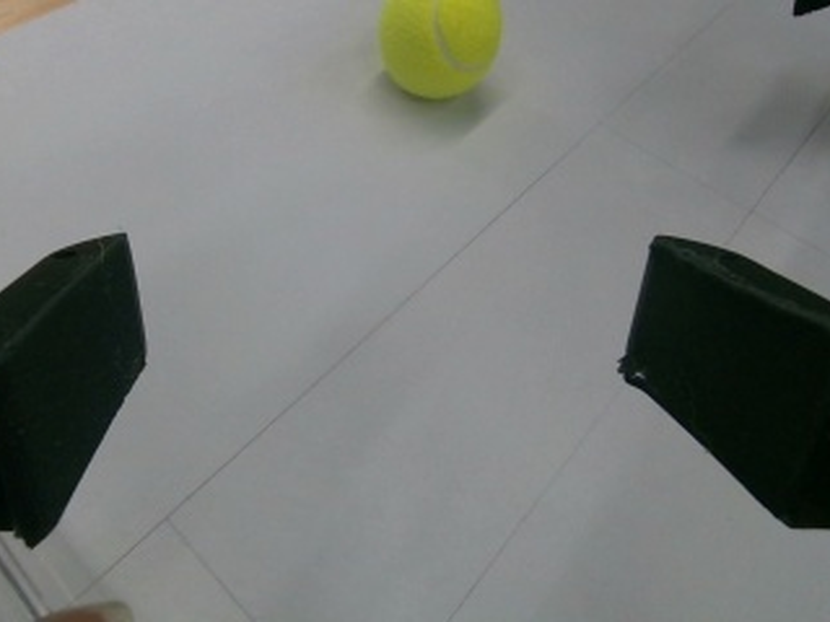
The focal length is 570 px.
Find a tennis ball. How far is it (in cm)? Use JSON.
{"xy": [439, 32], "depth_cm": 27.7}
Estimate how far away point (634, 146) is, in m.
0.317
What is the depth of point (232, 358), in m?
0.231
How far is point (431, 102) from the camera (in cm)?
32.6
